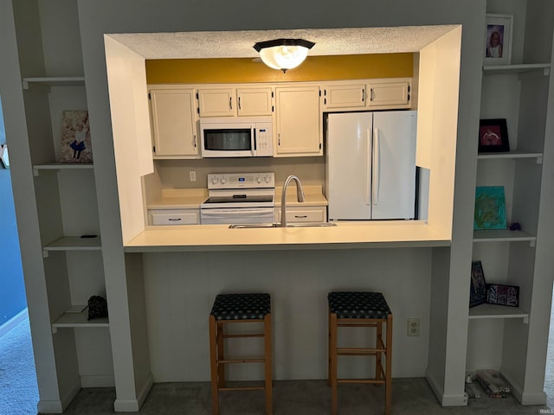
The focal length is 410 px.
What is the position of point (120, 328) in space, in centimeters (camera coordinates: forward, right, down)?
(223, -85, 66)

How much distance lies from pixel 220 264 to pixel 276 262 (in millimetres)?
336

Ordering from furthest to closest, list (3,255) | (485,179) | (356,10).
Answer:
(3,255) > (485,179) > (356,10)

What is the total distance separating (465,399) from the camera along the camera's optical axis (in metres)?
2.27

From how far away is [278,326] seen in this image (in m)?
2.50

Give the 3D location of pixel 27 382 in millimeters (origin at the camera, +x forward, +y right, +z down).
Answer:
(2658, -1616, 1134)

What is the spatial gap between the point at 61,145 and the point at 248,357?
165 cm

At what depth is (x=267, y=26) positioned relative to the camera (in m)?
1.95

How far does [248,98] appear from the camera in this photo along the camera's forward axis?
4098 mm

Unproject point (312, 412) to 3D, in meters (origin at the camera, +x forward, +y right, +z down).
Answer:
(2.25, 0.19, 1.13)

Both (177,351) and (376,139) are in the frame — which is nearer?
(177,351)

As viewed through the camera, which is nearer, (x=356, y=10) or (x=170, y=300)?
(x=356, y=10)

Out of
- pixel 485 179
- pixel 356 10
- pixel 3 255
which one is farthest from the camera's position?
pixel 3 255

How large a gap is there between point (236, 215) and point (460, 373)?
2429 millimetres

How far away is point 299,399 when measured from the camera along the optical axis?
7.75ft

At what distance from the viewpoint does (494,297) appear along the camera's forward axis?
93.6 inches

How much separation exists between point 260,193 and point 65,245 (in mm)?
2461

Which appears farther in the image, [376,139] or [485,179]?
[376,139]

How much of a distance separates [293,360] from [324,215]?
1815mm

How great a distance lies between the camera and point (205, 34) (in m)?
1.98

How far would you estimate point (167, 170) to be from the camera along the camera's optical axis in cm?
459

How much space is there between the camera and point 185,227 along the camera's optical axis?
2.54 m

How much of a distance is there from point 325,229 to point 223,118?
211cm
